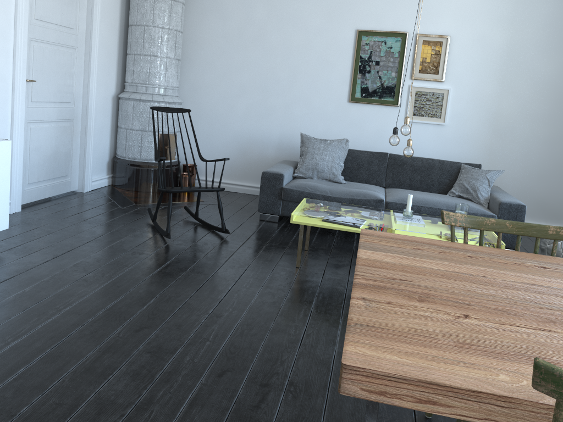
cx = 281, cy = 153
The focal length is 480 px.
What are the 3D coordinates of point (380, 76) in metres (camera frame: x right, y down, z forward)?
(1.11, -0.87, 5.43)

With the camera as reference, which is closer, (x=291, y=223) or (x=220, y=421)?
(x=220, y=421)

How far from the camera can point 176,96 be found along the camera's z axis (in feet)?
18.2

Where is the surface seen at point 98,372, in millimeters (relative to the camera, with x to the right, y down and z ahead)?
(-755, 902, 1993)

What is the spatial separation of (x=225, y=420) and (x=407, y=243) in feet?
3.06

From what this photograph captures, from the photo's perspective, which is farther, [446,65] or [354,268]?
[446,65]

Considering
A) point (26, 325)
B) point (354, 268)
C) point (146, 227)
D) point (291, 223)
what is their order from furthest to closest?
point (291, 223) > point (146, 227) > point (354, 268) > point (26, 325)

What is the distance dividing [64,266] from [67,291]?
405mm

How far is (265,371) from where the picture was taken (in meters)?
2.11

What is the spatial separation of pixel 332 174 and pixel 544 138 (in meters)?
2.33

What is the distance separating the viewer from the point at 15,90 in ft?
13.0

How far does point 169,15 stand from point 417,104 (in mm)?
2901

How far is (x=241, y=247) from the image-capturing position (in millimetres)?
3787

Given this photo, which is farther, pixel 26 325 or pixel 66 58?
pixel 66 58

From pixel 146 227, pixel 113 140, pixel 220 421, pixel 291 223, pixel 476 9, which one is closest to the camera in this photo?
pixel 220 421

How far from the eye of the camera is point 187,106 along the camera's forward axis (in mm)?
5913

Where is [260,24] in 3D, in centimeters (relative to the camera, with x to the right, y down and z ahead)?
(-24, -150, 564)

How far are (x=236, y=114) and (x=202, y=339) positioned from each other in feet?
12.2

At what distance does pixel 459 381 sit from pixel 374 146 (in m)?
4.73

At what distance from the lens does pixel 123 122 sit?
5400 millimetres

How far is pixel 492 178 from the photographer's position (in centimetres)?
463

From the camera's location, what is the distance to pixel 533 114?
516 centimetres

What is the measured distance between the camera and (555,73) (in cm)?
508
